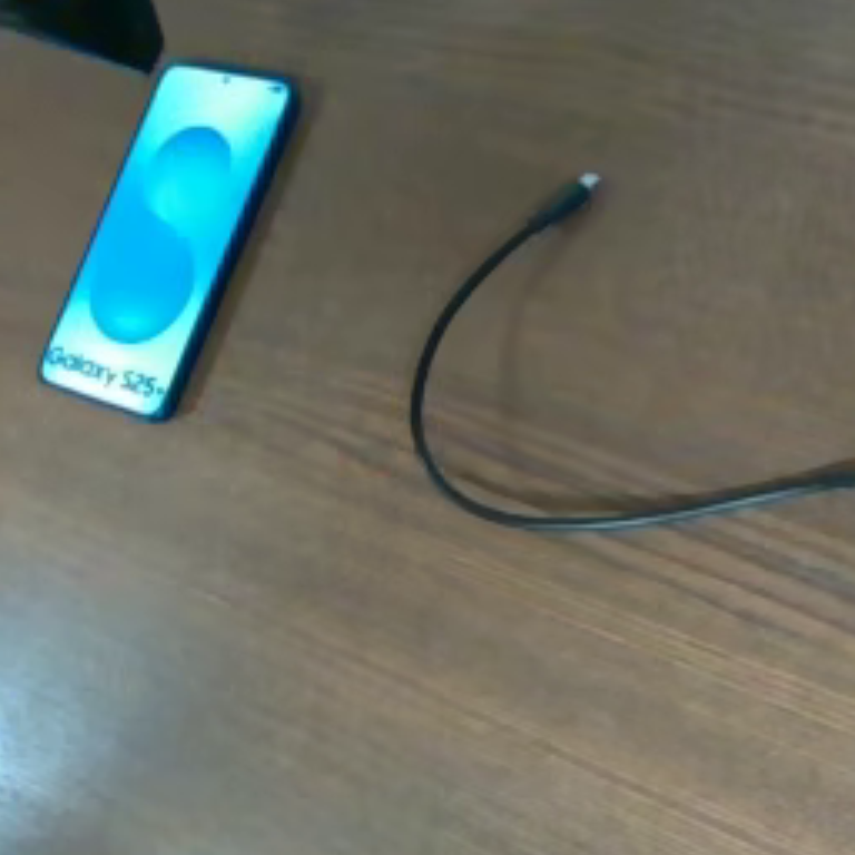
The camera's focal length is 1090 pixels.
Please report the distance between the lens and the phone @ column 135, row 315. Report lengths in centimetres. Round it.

Its depth is about 47 centimeters.

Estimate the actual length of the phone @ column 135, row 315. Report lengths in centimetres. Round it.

It's about 16 centimeters long.

